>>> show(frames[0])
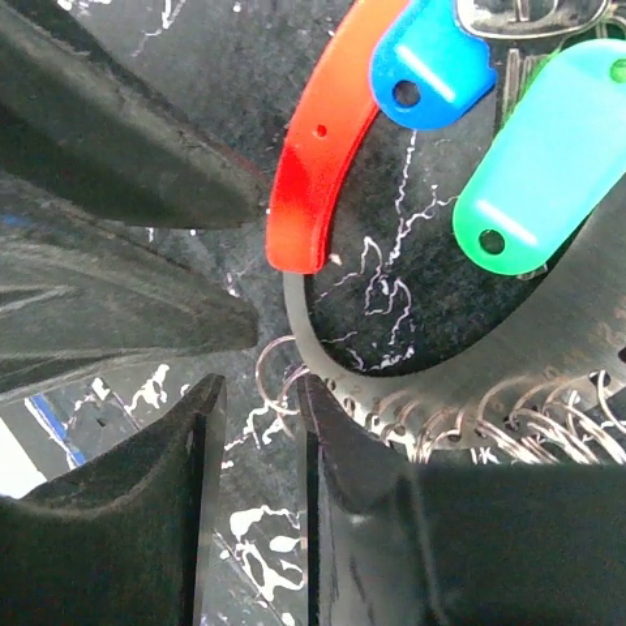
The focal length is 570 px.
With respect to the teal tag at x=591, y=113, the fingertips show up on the left side of the frame.
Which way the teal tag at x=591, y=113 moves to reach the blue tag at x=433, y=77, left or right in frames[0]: left.
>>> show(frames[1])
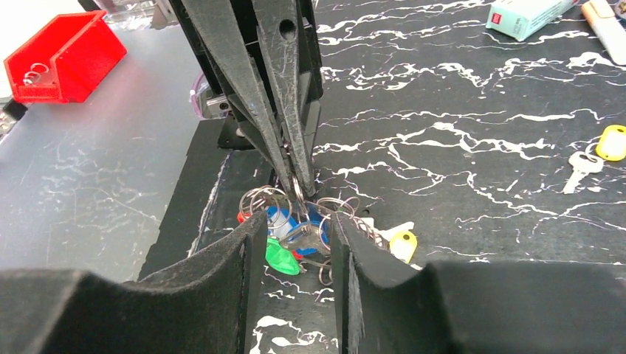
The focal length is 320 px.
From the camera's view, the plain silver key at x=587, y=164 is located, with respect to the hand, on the right.
